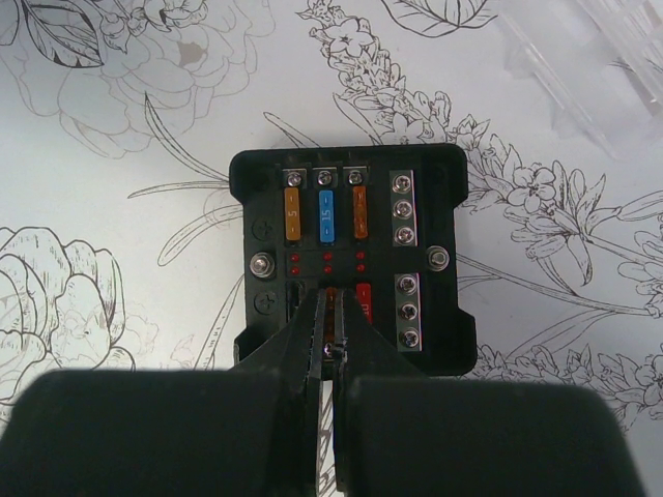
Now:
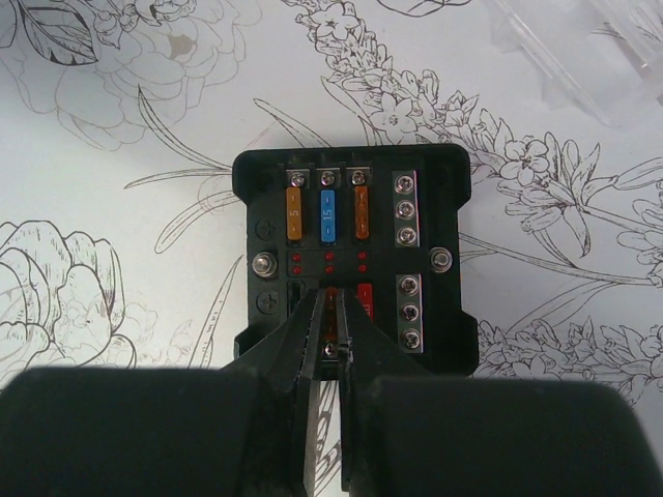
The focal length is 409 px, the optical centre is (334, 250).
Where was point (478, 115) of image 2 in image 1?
[488, 140]
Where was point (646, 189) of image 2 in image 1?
[648, 222]
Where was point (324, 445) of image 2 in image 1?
[323, 463]
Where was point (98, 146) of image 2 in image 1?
[102, 153]
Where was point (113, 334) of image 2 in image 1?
[112, 347]
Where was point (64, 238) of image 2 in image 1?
[64, 246]
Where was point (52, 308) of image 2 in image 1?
[49, 317]
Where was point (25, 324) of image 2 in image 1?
[20, 333]
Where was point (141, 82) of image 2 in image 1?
[148, 89]
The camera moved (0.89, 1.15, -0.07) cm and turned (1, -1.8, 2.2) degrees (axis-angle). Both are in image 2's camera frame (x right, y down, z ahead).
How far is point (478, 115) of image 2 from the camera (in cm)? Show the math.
Match in image 1: (488, 140)
Lens distortion: small
Corrected for the turn = (488, 140) rotated by (-1, 1.8, -2.2) degrees = (498, 140)
Shift in y = 140 - 115 = 25 px
Pixels from centre = 140 - 250 = -110 px
Depth = (focal length × move down - pixels from centre × move ahead) / shift = (409 × 1.15 - (-110) × (-0.07)) / 25 = (470.35 - 7.7) / 25 = 462.65 / 25 = 18.5 cm
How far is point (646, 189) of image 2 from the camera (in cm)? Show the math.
Match in image 1: (648, 222)
Lens distortion: small
Corrected for the turn = (648, 222) rotated by (-1, 1.8, -2.2) degrees = (667, 216)
Shift in y = 216 - 189 = 27 px
Pixels from centre = 216 - 250 = -34 px
Depth = (focal length × move down - pixels from centre × move ahead) / shift = (409 × 1.15 - (-34) × (-0.07)) / 27 = (470.35 - 2.38) / 27 = 467.97 / 27 = 17.3 cm
